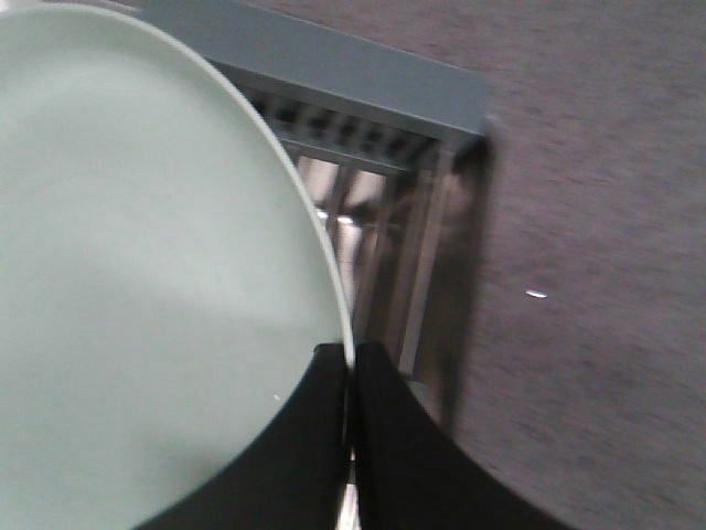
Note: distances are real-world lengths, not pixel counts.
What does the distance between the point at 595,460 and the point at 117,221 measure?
24.1cm

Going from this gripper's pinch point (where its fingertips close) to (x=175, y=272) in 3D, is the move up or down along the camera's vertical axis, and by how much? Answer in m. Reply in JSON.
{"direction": "up", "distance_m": 0.023}

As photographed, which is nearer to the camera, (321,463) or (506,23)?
(321,463)

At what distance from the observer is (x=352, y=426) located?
110 millimetres

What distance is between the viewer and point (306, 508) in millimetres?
61

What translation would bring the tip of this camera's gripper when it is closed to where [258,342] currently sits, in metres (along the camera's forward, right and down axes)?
(0.026, -0.025, -0.005)

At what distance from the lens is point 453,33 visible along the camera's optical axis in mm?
308

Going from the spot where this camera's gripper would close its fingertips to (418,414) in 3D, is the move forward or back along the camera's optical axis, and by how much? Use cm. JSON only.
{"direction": "back", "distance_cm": 3.3}

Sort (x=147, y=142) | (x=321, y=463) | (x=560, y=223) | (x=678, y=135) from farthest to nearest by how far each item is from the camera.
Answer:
(x=678, y=135)
(x=560, y=223)
(x=147, y=142)
(x=321, y=463)

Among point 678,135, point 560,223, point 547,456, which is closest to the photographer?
point 547,456

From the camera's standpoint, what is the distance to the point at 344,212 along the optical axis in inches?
13.26

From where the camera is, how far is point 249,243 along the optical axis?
14.6 centimetres

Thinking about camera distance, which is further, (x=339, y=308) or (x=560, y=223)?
(x=560, y=223)

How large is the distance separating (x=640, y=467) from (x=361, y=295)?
0.547ft

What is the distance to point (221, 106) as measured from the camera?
0.14 meters

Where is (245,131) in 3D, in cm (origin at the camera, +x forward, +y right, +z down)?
(14.0, -2.7, -3.0)

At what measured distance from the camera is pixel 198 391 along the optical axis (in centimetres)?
15.1

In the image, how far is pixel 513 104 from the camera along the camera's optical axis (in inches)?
11.99

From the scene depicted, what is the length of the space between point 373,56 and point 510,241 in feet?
0.40

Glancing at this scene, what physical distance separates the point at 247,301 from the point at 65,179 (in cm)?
6.6

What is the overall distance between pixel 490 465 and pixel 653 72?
248 mm

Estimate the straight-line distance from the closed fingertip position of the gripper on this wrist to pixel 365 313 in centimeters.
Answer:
20.5

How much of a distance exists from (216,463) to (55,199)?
8.9cm

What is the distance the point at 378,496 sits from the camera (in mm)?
67

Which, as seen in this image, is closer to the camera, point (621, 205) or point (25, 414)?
point (25, 414)

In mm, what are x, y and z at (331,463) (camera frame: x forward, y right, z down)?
(75, -3, 29)

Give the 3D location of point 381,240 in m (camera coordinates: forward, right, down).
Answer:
(0.338, 0.018, -0.005)
